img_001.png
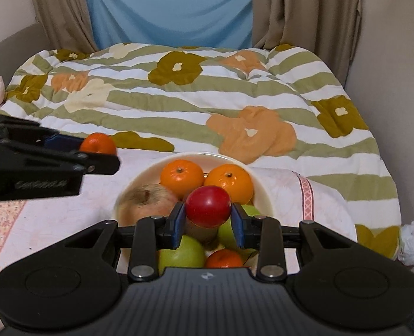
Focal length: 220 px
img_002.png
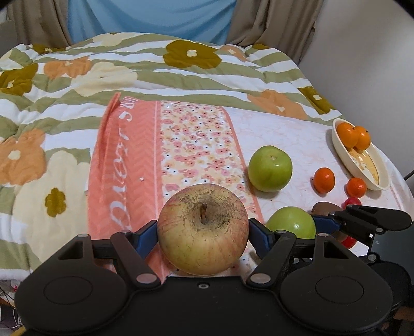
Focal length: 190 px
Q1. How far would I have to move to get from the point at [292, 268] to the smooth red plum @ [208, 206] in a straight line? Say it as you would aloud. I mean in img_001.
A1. Fifteen centimetres

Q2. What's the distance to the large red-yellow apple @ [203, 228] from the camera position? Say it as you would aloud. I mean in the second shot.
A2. Thirteen centimetres

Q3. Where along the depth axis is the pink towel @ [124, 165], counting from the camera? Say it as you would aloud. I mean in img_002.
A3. Nineteen centimetres

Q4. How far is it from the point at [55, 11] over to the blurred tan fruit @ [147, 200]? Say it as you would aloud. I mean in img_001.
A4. One hundred sixty-nine centimetres

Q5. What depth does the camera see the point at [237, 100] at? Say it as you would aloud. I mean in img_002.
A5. Sixty-five centimetres

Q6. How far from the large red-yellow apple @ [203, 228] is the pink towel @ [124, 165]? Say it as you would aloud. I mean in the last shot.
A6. Twelve centimetres

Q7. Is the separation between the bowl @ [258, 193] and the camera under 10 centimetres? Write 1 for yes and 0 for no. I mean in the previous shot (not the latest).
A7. 0

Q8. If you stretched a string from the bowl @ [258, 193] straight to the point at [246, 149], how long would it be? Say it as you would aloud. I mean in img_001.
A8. Thirty-five centimetres

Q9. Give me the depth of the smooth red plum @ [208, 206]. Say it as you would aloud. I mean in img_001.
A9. Thirteen centimetres

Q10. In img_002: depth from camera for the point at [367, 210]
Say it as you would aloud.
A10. Fifteen centimetres

